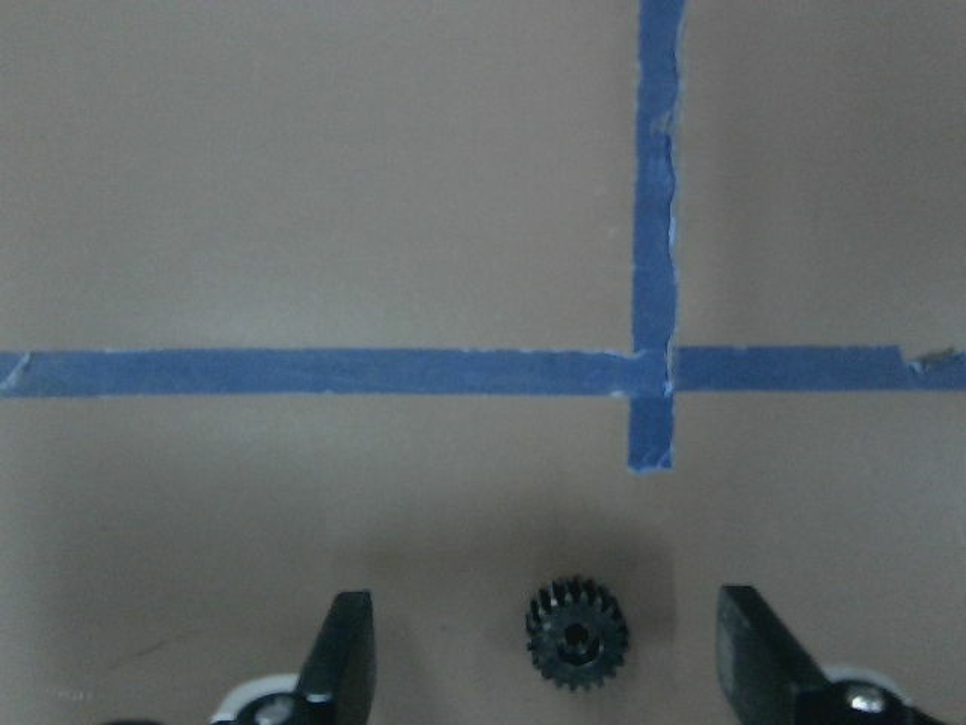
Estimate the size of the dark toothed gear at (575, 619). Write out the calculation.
True size: about 2.2 cm
Edges: (571, 579), (583, 686)
Apparent size = sqrt((583 - 571)^2 + (686 - 579)^2) = 108 px
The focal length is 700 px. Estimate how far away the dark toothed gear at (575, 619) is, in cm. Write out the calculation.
Depth = focal length * true size / apparent size = 700 * 2.2 / 108 = 14.3 cm
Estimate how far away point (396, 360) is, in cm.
15.2
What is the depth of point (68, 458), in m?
0.15
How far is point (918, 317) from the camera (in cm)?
15.2
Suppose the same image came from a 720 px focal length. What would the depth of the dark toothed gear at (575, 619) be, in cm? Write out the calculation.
Depth = focal length * true size / apparent size = 720 * 2.2 / 108 = 14.7 cm
